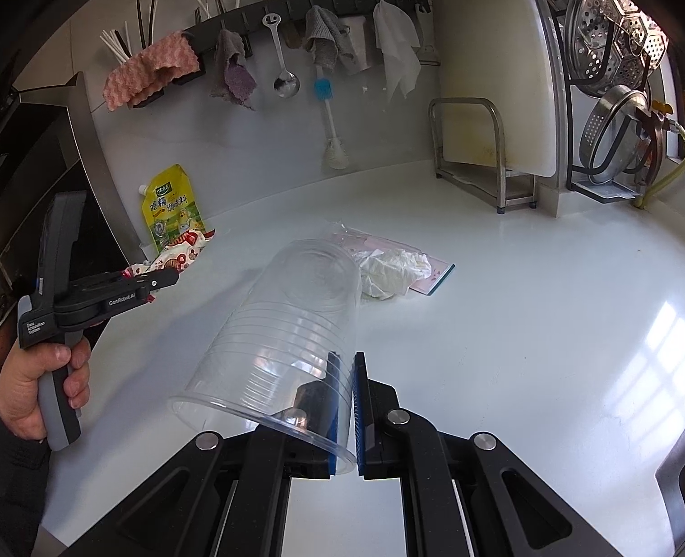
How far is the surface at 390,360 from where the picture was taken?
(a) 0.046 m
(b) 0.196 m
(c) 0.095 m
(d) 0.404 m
(b)

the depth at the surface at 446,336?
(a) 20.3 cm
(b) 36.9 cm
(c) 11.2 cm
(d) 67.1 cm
(a)

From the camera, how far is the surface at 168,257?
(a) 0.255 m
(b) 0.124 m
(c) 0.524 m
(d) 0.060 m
(a)

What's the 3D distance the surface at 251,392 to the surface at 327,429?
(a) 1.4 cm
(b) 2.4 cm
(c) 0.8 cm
(b)

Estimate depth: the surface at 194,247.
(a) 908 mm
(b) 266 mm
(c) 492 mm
(b)

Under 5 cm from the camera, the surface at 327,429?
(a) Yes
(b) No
(b)

